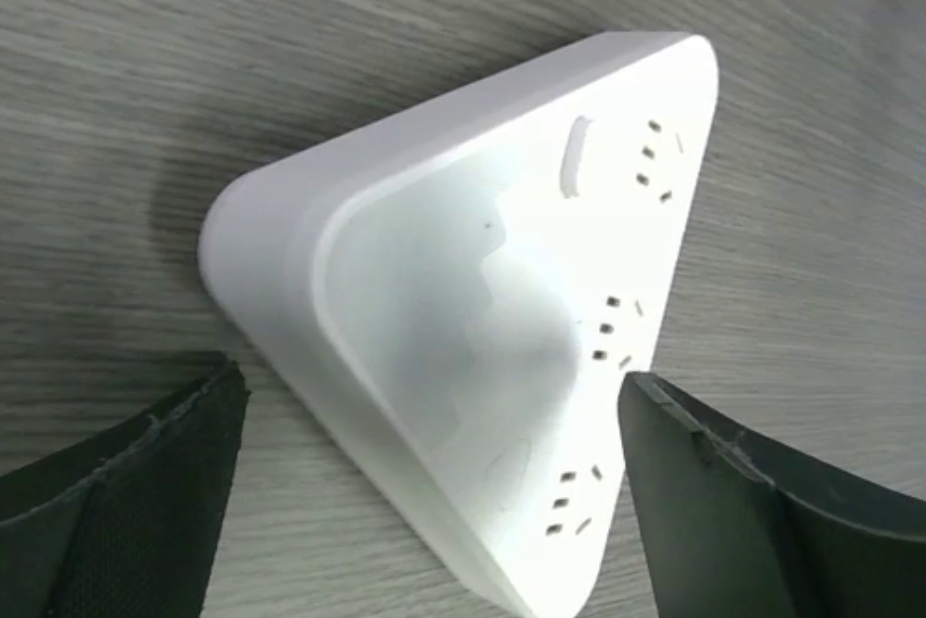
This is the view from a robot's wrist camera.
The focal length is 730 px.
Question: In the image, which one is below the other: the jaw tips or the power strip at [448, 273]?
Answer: The jaw tips appear below the power strip at [448, 273] in the image.

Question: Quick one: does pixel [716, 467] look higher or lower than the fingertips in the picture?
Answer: Pixel [716, 467] is lower in the picture.

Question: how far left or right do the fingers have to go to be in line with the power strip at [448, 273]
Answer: It's 0.3 centimeters right.

